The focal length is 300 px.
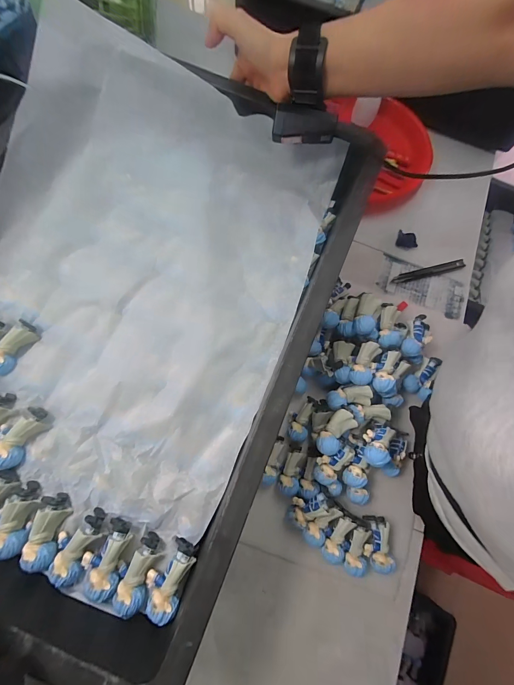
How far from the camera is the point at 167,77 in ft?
1.22

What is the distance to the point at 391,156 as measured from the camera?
562 mm

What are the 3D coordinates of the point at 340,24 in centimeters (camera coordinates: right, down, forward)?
(7.9, -30.1, 28.8)

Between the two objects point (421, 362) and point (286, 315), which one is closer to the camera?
point (286, 315)

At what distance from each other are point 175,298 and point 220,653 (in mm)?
418

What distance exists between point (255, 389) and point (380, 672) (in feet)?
1.22

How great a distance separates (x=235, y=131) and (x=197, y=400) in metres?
0.34

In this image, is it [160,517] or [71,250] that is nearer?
[160,517]

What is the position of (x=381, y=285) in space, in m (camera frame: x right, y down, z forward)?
(0.208, -0.094, 0.507)

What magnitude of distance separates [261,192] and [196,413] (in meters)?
0.30

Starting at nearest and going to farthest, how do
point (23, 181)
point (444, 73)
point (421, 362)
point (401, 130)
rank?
point (444, 73)
point (23, 181)
point (421, 362)
point (401, 130)

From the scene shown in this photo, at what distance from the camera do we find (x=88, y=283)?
14.24 inches

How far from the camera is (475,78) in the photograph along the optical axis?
27.3 cm

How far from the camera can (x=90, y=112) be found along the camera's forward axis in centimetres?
39.1

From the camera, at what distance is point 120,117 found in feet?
1.31

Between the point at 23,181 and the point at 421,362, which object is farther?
the point at 421,362

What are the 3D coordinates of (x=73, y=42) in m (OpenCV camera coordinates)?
(-0.221, -0.362, 0.367)

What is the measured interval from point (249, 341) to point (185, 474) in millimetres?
158

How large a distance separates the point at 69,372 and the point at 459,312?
0.57 meters

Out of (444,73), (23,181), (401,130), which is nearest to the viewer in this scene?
(444,73)

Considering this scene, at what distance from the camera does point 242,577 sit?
381 mm

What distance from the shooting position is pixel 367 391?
39.3 centimetres

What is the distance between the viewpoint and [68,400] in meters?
0.32
